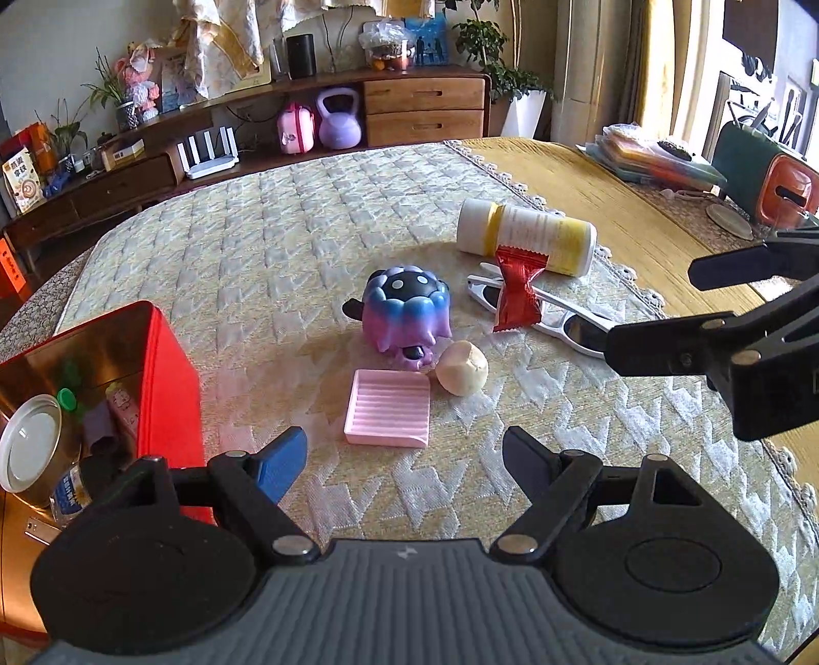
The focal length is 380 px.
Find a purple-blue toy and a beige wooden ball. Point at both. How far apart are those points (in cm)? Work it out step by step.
Purple-blue toy: pixel (402, 310), depth: about 19.9 cm
Beige wooden ball: pixel (461, 370), depth: about 19.5 cm
Gap in the image plane: about 4.3 cm
Depth gap = 19.9 - 19.5 = 0.4 cm
Straight-line distance = sqrt(gap in the image plane^2 + depth gap^2) = sqrt(4.3^2 + 0.4^2) = 4.3 cm
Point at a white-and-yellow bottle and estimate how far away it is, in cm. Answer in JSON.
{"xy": [487, 225], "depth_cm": 27.2}
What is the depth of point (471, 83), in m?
1.280
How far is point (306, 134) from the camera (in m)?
1.347
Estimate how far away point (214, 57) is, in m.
1.135
